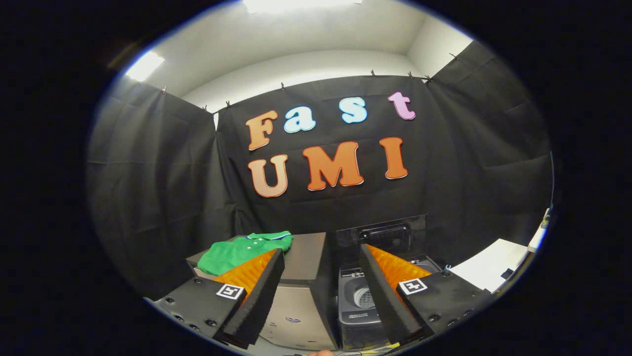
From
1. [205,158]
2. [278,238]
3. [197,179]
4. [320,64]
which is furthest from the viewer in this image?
[320,64]

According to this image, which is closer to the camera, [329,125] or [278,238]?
[278,238]

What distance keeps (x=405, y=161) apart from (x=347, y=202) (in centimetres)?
54.1

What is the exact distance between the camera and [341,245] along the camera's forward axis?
59.7 centimetres

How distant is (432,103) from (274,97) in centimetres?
140.5

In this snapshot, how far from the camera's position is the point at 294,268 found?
1.136 feet

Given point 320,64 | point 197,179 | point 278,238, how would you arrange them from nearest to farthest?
1. point 278,238
2. point 197,179
3. point 320,64

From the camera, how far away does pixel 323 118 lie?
1.129 metres

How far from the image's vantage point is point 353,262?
23.16 inches

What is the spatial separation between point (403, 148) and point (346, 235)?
2.801ft

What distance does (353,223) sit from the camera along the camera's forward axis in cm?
109.7

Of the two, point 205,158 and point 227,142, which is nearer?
point 205,158

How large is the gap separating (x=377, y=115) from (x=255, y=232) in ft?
4.791

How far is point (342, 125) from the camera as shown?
3.628 feet

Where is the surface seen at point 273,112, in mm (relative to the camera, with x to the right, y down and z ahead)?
(-391, -693, 1189)

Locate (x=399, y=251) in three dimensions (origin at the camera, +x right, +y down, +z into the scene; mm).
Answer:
(328, 316, 559)

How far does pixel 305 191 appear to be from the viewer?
114.7 centimetres

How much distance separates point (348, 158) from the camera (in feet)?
3.608

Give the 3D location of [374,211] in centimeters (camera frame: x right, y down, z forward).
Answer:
(38.8, 20.9, 107.4)

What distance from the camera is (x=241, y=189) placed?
1.243 meters

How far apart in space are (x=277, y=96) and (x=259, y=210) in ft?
3.696

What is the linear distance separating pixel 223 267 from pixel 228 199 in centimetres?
102.1
